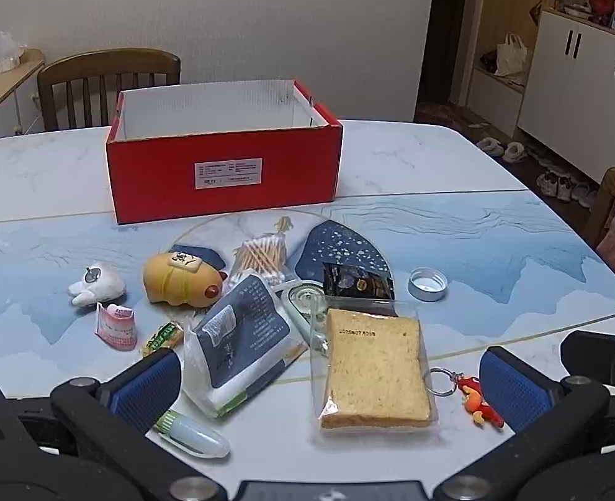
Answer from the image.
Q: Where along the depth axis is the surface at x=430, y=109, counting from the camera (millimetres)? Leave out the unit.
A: 3312
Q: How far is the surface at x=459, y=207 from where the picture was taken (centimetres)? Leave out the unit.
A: 63.3
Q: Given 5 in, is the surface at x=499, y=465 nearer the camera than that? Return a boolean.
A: true
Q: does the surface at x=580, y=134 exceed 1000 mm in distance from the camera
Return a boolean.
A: true
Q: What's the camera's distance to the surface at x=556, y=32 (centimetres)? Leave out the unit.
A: 224.1
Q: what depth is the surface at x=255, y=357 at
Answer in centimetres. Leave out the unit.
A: 35.9
